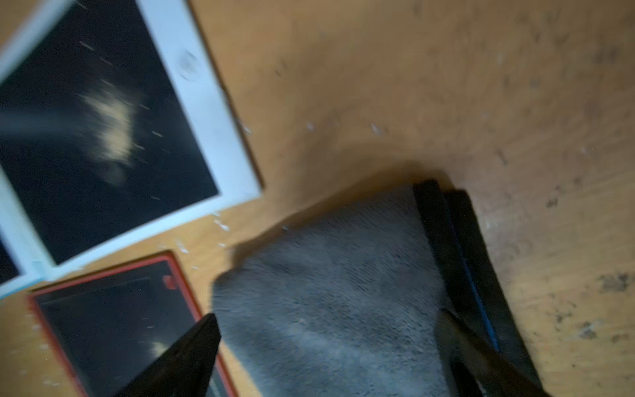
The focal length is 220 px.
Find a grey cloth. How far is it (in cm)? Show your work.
Position in the image: (327, 306)
Opposite edges: (234, 353), (443, 285)
Apparent size = sqrt((443 - 234)**2 + (353 - 285)**2) = 220 px
Physical size ~ 12.6 cm
Distance from the camera = focal length * physical size / apparent size = 220 * 12.6 / 220 = 12.6 cm
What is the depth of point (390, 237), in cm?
11.2
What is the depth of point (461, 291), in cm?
10.4
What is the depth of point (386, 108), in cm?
10.9
